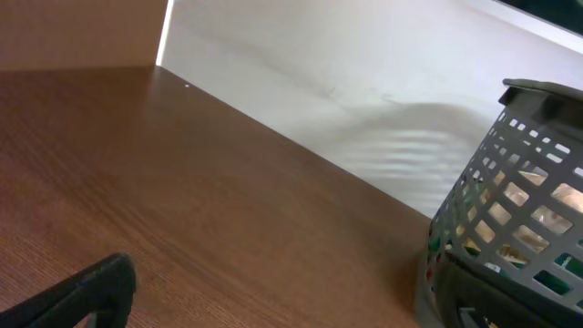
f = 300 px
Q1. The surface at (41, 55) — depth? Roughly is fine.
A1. About 19 inches.

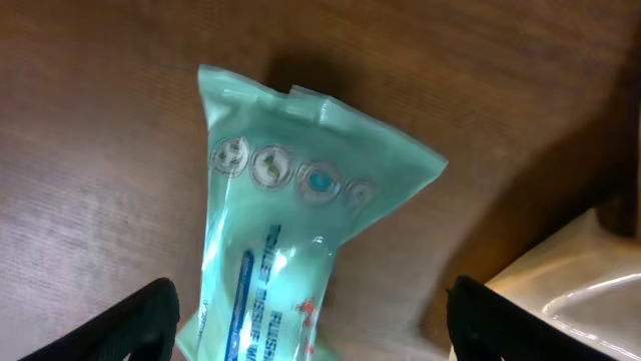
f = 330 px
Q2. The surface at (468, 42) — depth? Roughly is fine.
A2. About 5 inches.

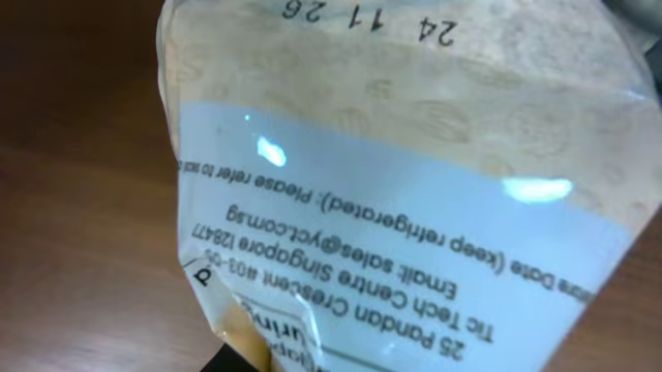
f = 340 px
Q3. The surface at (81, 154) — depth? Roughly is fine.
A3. About 15 inches.

